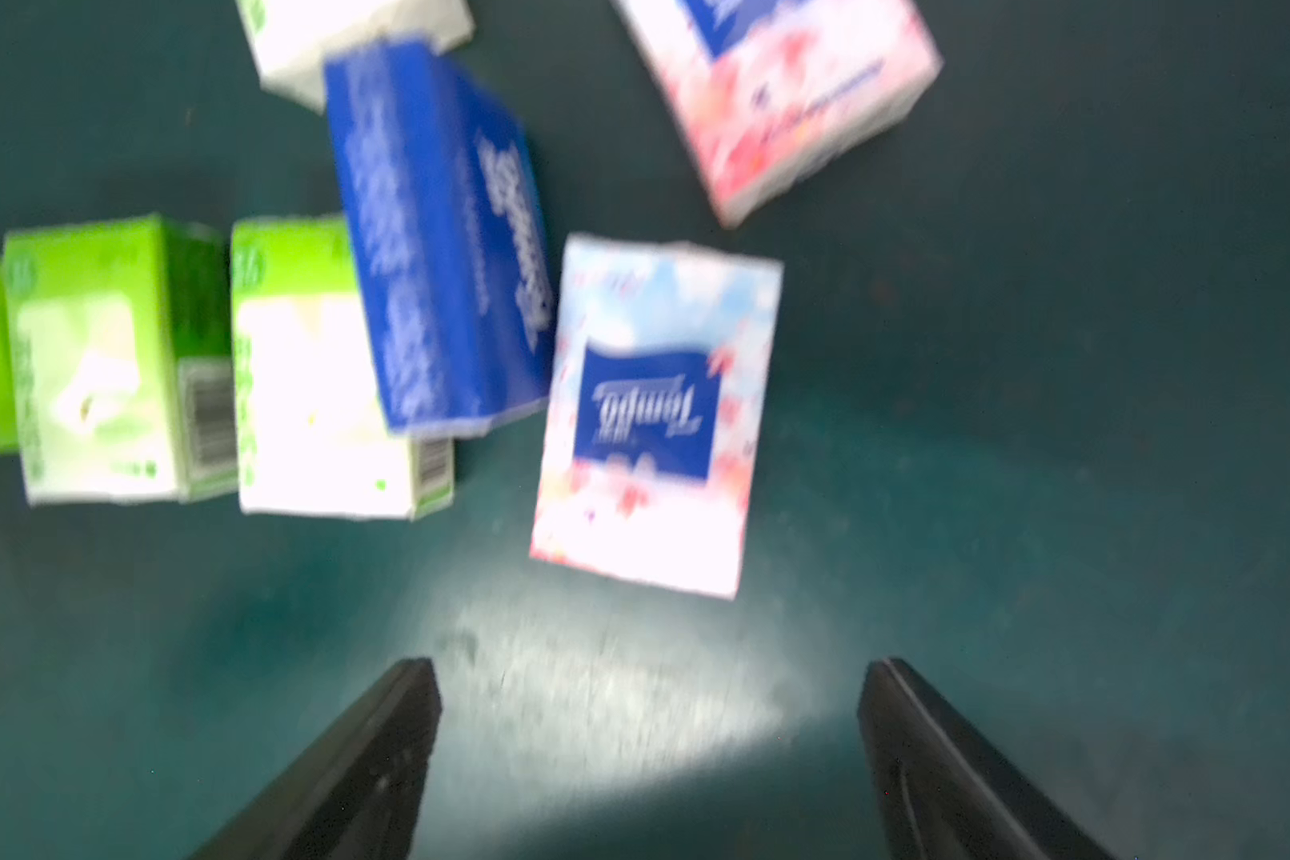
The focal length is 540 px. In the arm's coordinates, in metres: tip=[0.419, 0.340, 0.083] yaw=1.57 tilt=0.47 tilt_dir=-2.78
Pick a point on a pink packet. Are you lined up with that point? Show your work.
Pink packet: pixel (655, 413)
Going straight down, the gripper lands at: (683, 570)
Offset right in the image: about -0.005 m
Offset up in the image: about 0.046 m
Image right, in the arm's axes = (cos(yaw), sin(yaw)) = (cos(1.57), sin(1.57)) = (0.001, 1.000)
Image up, in the arm's axes = (-sin(yaw), cos(yaw)) = (-1.000, 0.001)
Move = offset right * image right + offset up * image up = -0.005 * (0.001, 1.000) + 0.046 * (-1.000, 0.001) = (-0.046, -0.005) m
Target = tip + move = (0.419, 0.340) + (-0.046, -0.005) = (0.373, 0.335) m
Length of the move = sqrt((-0.046)^2 + (-0.005)^2) = 0.046 m
Lined up (within 0.02 m)? 0.046 >= 0.02, so no
